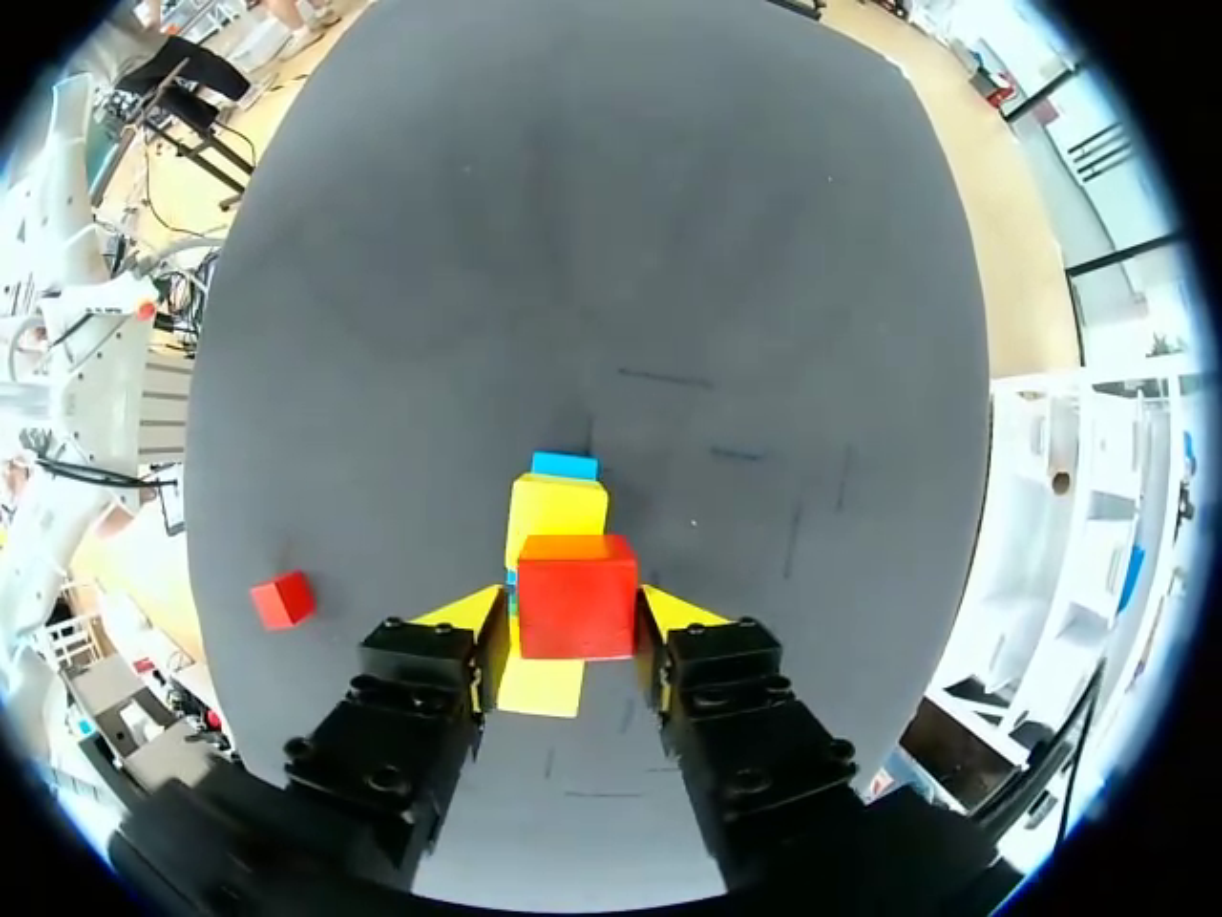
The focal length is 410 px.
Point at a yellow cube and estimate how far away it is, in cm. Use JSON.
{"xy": [548, 505], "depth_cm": 12.6}
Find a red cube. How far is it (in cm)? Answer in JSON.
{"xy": [575, 577], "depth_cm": 9.3}
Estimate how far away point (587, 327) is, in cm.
21.4
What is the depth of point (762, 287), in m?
0.21
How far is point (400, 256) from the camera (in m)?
0.21
